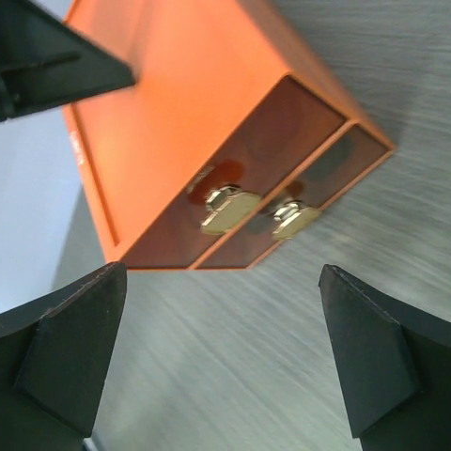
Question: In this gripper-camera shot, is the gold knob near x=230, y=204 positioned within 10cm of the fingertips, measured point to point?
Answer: Yes

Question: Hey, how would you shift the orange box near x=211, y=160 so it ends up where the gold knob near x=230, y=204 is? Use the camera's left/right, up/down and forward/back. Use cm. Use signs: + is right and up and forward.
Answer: (1.0, -2.1, 2.2)

